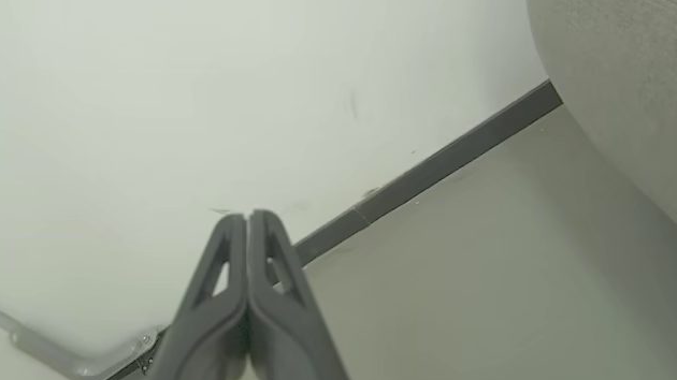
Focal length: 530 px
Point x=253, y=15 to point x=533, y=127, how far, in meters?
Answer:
~0.436 m
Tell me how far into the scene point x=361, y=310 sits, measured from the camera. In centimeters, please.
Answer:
Looks like 80.8 cm.
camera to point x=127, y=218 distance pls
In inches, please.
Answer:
About 34.2 in from the camera.
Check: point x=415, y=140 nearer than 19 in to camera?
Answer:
No
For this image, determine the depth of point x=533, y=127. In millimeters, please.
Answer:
It's about 858 mm away.
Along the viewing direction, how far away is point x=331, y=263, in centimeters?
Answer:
91.5 cm or so.
